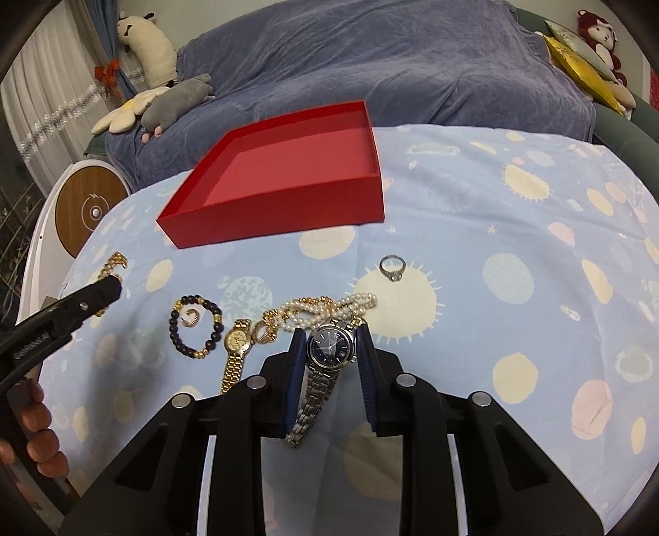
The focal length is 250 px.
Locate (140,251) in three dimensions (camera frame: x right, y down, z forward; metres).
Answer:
(-0.276, -0.024, 0.294)

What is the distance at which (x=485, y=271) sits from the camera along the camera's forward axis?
170mm

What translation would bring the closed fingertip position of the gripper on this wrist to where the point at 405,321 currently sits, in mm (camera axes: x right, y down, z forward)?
(50, 0, 33)

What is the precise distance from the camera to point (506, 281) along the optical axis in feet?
0.527

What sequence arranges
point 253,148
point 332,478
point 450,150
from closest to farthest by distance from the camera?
point 332,478 → point 450,150 → point 253,148

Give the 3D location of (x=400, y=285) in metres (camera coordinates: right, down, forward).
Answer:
(0.052, 0.013, 0.181)

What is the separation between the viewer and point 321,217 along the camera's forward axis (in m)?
0.224

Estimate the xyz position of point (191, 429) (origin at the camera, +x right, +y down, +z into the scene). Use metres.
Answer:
(-0.042, 0.049, 0.056)

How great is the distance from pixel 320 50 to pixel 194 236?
3.650 ft

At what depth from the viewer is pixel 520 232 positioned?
182mm

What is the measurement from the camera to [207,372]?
0.542 ft

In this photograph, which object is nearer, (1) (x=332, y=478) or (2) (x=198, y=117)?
(1) (x=332, y=478)

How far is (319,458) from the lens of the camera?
0.117 metres

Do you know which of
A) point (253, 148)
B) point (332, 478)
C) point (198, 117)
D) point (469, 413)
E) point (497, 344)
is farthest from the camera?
point (198, 117)

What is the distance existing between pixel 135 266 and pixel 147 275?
4.8 centimetres

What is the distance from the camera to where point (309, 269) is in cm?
20.8

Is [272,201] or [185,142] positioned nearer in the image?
[272,201]

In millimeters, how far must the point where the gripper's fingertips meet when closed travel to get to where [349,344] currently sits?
14

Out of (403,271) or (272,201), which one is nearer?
(403,271)

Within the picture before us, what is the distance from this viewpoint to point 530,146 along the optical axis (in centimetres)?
27.2

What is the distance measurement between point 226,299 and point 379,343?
132mm

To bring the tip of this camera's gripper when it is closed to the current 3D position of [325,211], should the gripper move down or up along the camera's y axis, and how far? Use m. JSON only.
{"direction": "up", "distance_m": 0.086}

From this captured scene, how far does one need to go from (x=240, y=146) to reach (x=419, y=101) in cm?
59.4

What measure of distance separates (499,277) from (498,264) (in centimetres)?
1.3

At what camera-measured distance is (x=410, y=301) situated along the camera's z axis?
172 millimetres

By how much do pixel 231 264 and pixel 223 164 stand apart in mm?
230

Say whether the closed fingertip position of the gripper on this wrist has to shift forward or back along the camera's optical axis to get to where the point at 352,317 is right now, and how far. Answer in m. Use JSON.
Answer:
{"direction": "forward", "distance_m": 0.043}
